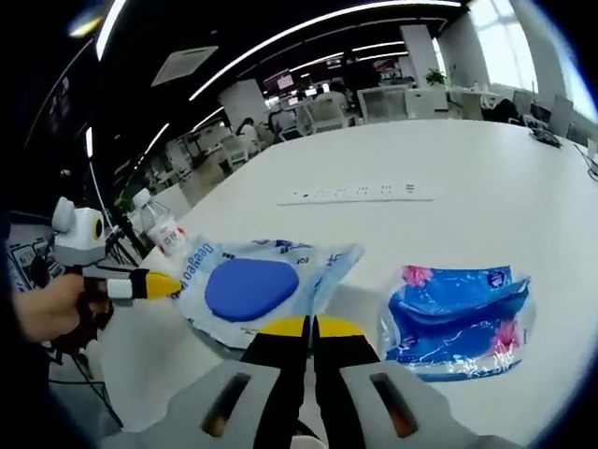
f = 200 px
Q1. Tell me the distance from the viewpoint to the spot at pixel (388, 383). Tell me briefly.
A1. Seen from the camera, the spot at pixel (388, 383) lies at a depth of 4.6 centimeters.

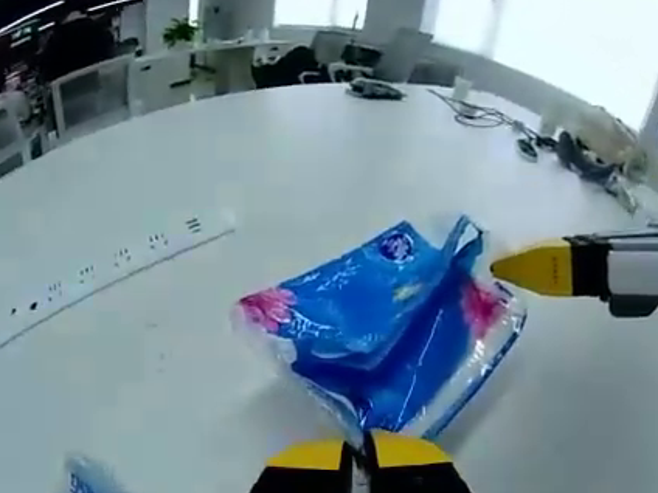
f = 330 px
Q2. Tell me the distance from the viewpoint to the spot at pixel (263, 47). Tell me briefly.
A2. Seen from the camera, the spot at pixel (263, 47) lies at a depth of 260.3 centimeters.

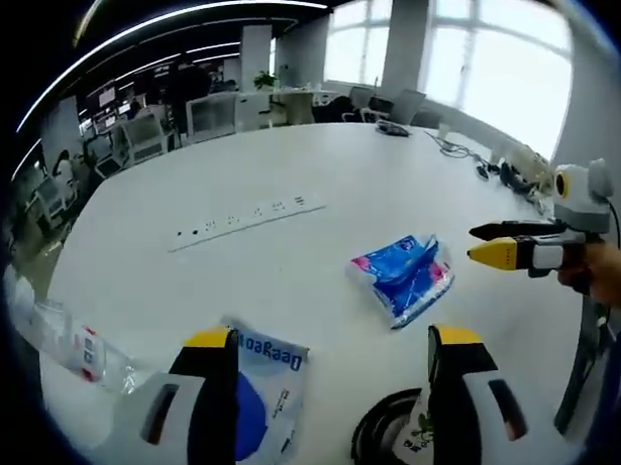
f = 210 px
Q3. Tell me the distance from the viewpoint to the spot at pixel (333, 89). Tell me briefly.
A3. Seen from the camera, the spot at pixel (333, 89) lies at a depth of 337.0 centimeters.

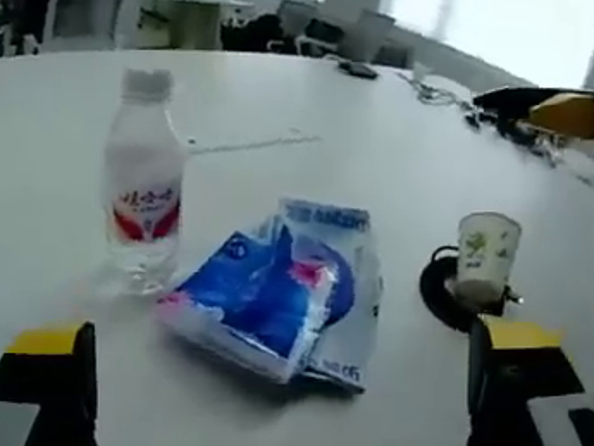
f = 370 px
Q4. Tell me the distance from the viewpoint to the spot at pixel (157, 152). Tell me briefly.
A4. Seen from the camera, the spot at pixel (157, 152) lies at a depth of 20.5 centimeters.

